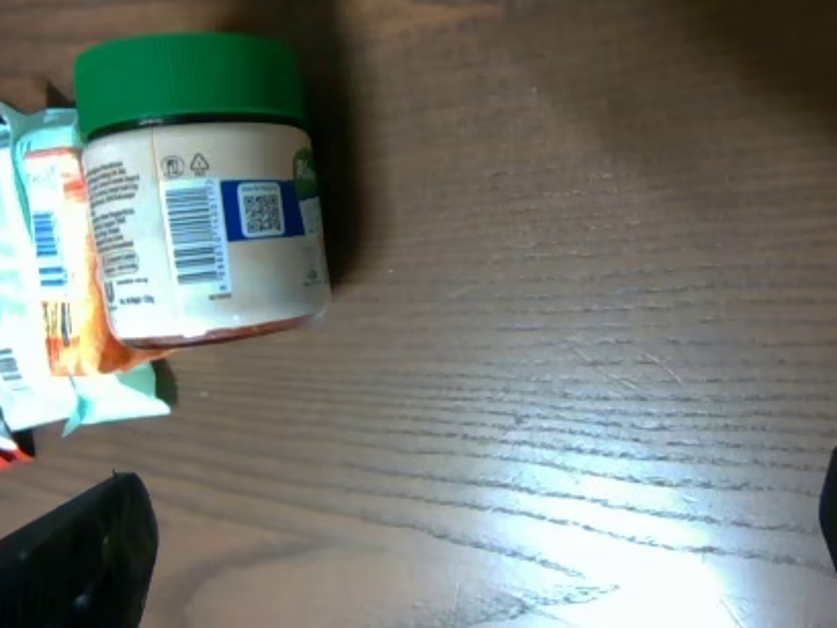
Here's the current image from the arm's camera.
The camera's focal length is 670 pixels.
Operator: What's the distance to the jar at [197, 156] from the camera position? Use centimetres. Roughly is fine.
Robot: 18
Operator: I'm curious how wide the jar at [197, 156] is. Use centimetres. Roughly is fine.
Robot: 6
